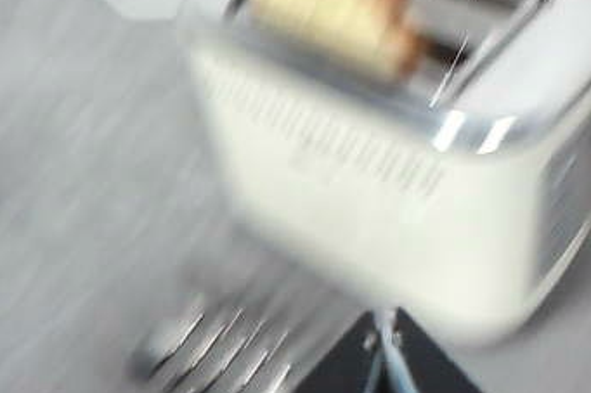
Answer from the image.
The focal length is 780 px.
Robot, how far up or down in your own frame do you need to shift to line up with the bread at <328, 0> in m?
0.011 m up

Compute the lateral displacement of the rack at <217, 357> from the center of the fingertips.
A: 0.109 m right
B: 0.109 m left
B

If the hand keeps moving straight where it points, how far until the fingertips are level with the toaster at <415, 130>?
A: 0.133 m
B: 0.067 m
C: 0.263 m
D: 0.520 m
C

What's the forward offset of the rack at <217, 357> from the fingertips along the tool axis?
A: 0.176 m
B: 0.327 m
B

How far ahead of your fingertips is the bread at <328, 0>, counting only the way the gripper faces?
A: 0.567 m
B: 0.311 m
C: 0.170 m
B

